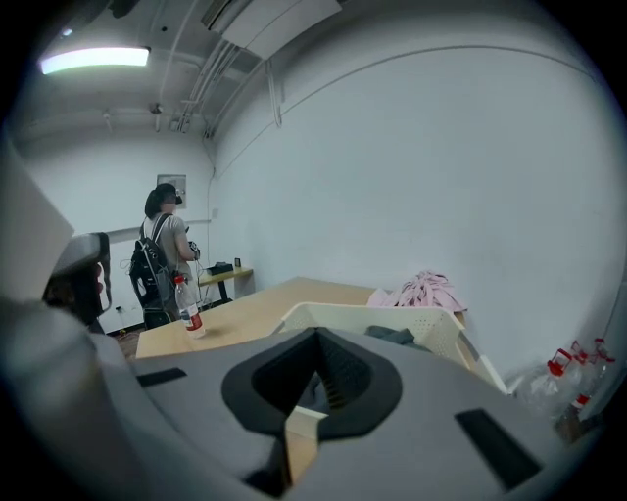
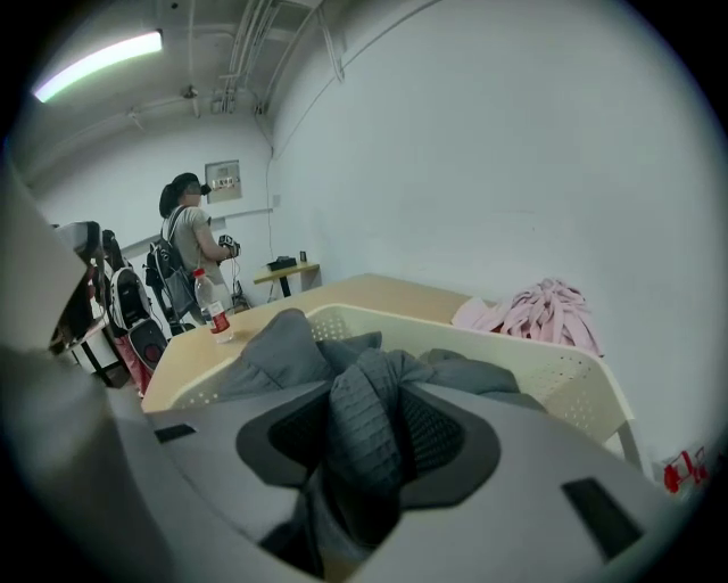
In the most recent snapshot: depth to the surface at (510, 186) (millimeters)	395
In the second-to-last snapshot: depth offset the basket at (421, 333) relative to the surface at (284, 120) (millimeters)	-735
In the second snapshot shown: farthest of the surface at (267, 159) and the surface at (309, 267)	surface at (267, 159)
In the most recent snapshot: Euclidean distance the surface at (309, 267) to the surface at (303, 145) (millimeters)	1155
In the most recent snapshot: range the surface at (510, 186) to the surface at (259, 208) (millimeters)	2674
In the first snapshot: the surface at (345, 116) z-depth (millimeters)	725
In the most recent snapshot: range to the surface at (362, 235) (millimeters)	1022
